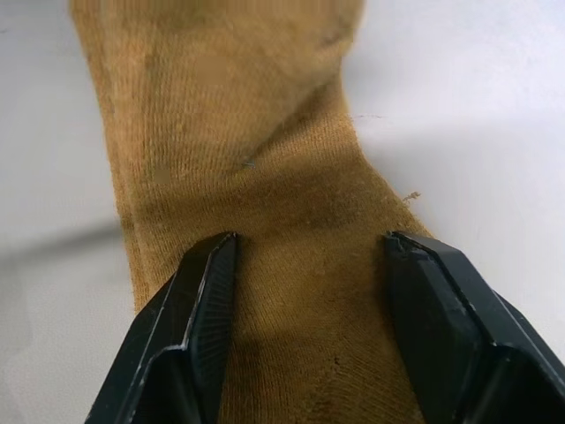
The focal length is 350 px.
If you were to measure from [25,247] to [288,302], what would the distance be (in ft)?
0.243

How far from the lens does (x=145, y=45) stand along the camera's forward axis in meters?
0.085

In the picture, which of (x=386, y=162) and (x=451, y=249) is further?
(x=386, y=162)

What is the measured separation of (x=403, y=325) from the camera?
0.079 meters

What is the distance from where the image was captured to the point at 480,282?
0.218 feet

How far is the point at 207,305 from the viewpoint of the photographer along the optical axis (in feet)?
0.227

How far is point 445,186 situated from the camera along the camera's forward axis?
4.71 inches

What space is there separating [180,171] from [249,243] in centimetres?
2.7

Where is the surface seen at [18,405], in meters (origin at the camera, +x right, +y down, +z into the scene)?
(-0.062, 0.046, 0.082)

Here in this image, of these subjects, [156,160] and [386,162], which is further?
[386,162]

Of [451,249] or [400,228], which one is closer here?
[451,249]

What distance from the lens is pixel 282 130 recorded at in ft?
0.333

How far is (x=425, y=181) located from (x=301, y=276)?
0.190 feet

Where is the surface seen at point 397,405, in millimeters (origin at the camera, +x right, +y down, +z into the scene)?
(28, 45, 80)

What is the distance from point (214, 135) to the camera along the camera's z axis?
9.3 cm

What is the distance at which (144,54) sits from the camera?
0.278 ft

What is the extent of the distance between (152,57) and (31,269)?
65 millimetres

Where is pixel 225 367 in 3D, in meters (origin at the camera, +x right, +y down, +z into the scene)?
(-0.013, 0.038, 0.085)

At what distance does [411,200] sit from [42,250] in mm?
111

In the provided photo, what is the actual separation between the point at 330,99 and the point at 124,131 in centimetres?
6.1

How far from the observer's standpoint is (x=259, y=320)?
0.089m
